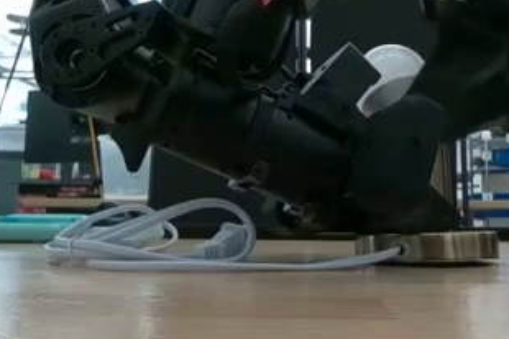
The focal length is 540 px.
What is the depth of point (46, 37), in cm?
30.8
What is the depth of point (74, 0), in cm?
31.0
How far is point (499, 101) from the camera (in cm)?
47.1
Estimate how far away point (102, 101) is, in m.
0.30
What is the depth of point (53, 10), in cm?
31.0
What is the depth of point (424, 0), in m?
0.43
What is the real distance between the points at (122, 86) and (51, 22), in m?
0.06
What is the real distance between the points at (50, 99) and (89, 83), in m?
0.03
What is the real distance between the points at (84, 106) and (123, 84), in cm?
2.5
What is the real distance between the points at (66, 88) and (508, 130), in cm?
34.9
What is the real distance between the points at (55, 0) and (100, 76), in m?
0.06
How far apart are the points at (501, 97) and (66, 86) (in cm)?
34.7
